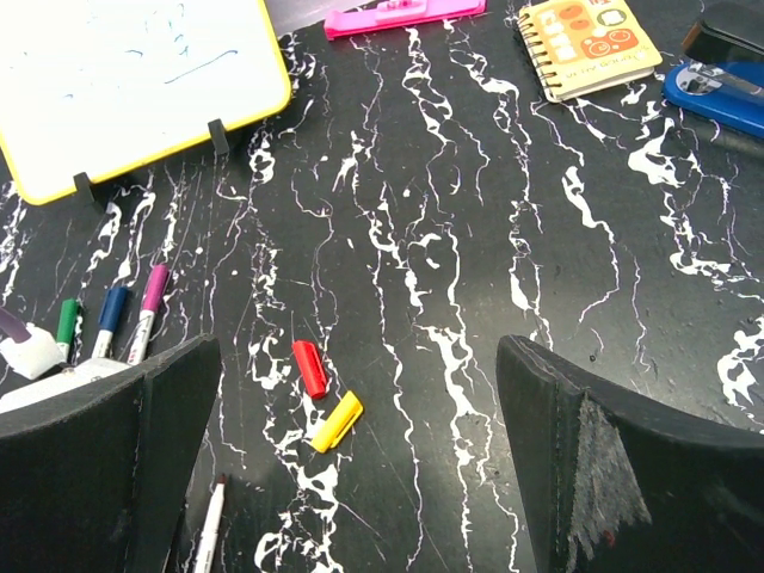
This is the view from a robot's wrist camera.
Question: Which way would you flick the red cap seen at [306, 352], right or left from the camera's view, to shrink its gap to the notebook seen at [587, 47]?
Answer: Right.

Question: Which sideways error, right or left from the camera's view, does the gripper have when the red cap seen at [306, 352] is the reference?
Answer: Right.

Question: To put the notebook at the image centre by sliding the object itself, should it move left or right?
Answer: Left.

